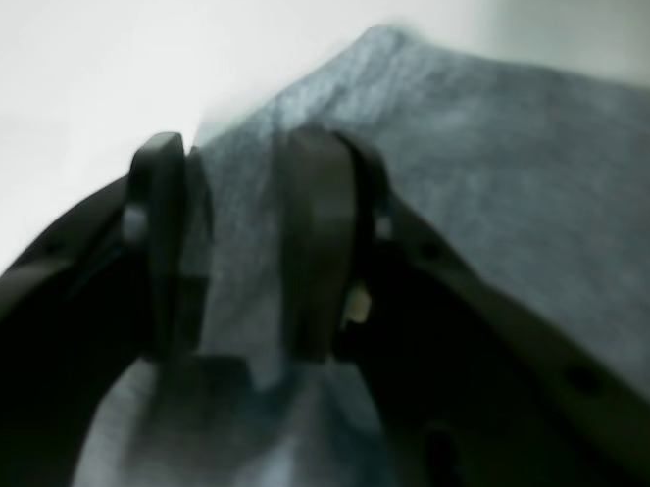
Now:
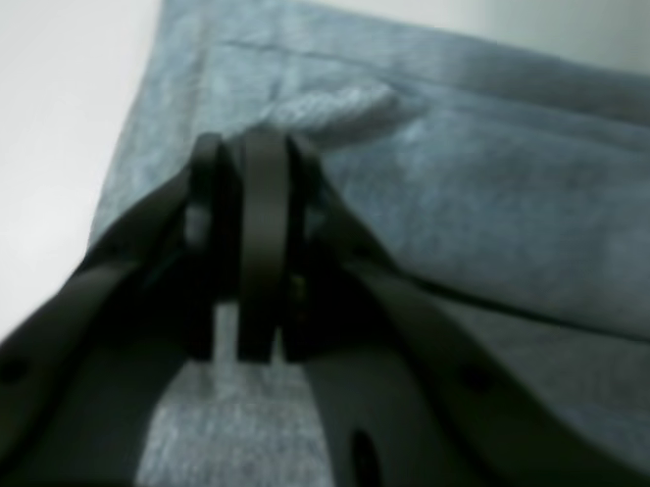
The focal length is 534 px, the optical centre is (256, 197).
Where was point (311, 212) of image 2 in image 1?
on the gripper
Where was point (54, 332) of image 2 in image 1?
on the gripper
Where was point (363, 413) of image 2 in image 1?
on the gripper
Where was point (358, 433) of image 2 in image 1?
on the gripper
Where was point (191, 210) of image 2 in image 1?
on the gripper
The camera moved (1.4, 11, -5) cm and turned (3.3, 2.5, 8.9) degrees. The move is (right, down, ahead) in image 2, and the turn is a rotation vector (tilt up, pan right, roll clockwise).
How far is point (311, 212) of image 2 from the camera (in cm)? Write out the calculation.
Same point in image 1: it moves with the camera, so can't triangulate
Depth: about 9.7 cm
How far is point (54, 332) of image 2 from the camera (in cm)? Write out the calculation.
Same point in image 1: it moves with the camera, so can't triangulate
Depth: about 6.8 cm
